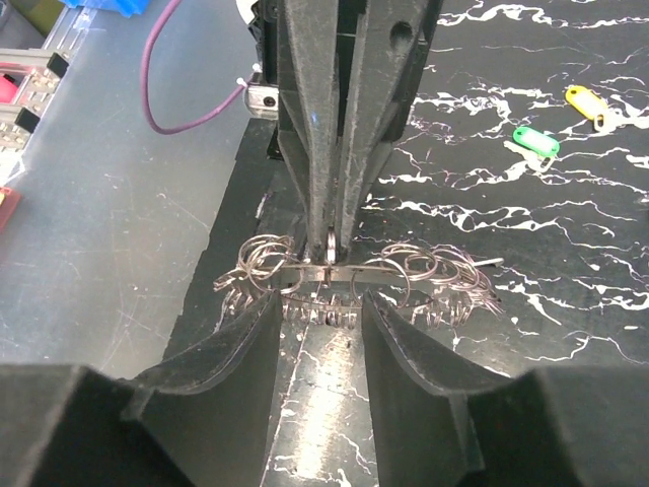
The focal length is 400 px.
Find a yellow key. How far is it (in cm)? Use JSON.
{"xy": [580, 96], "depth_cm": 42.6}
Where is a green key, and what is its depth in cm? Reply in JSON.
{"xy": [525, 136], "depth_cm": 42.7}
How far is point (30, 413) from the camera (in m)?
0.031
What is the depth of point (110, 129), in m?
0.592
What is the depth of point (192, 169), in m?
0.528
